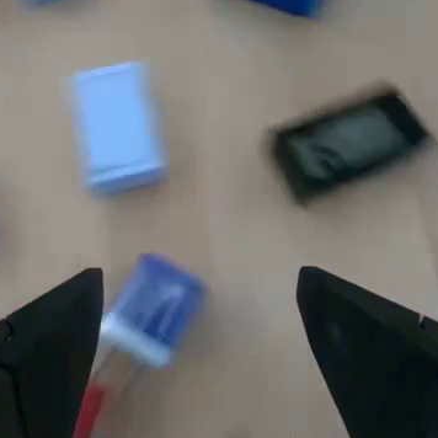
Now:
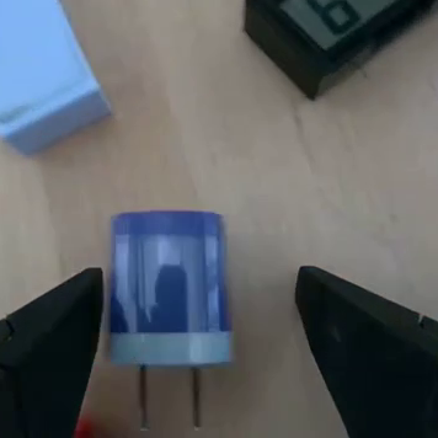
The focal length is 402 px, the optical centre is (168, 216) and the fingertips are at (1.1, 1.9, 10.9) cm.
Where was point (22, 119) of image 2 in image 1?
[108, 174]
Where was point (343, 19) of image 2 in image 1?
[331, 161]
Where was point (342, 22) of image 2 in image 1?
[330, 163]
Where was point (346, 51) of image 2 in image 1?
[328, 182]
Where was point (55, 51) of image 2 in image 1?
[140, 134]
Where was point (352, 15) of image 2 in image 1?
[337, 160]
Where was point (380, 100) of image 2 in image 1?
[346, 217]
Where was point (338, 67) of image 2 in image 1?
[322, 191]
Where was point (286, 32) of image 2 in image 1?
[291, 160]
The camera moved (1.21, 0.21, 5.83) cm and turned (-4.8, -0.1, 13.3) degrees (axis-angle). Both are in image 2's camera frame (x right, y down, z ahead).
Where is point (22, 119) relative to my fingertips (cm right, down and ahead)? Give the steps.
Match in image 1: (108, 174)
Lens distortion: small
With the camera's turn undone = (108, 174) rotated by (4.8, 0.1, -13.3) degrees = (96, 155)
Parallax in x = 96 - 22 = 74 px
Pixels from centre = 96 - 168 = -72 px
Depth = (focal length * move right - pixels from centre * move ahead) / parallax = (402 * 1.21 - (-72) * 5.83) / 74 = (486.42 - (-419.76)) / 74 = 906.18 / 74 = 12.2 cm
Right of the camera = (x - centre x) * depth / focal length = (22 - 168) * 12.2 / 402 = -4.4 cm
Down from the camera = (y - centre y) * depth / focal length = (119 - 216) * 12.2 / 402 = -2.9 cm
Offset = (right, down, depth) - fingertips = (-4.4, -2.9, 12.2) - (1.1, 1.9, 10.9) = (-5.5, -4.8, 1.3) cm
Between the fingers? no
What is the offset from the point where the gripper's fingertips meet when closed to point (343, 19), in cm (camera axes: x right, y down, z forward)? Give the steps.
Match in image 1: (331, 161)
Lens distortion: small
With the camera's turn undone = (331, 161) rotated by (4.8, 0.1, -13.3) degrees = (314, 89)
Parallax in y = 89 - 19 = 70 px
Pixels from centre = 89 - 216 = -127 px
Depth = (focal length * move down - pixels from centre * move ahead) / parallax = (402 * 0.21 - (-127) * 5.83) / 70 = (84.42 - (-740.41)) / 70 = 824.83 / 70 = 11.8 cm
Right of the camera = (x - centre x) * depth / focal length = (343 - 168) * 11.8 / 402 = 5.1 cm
Down from the camera = (y - centre y) * depth / focal length = (19 - 216) * 11.8 / 402 = -5.8 cm
Offset = (right, down, depth) - fingertips = (5.1, -5.8, 11.8) - (1.1, 1.9, 10.9) = (4.0, -7.7, 0.9) cm
Between the fingers? no
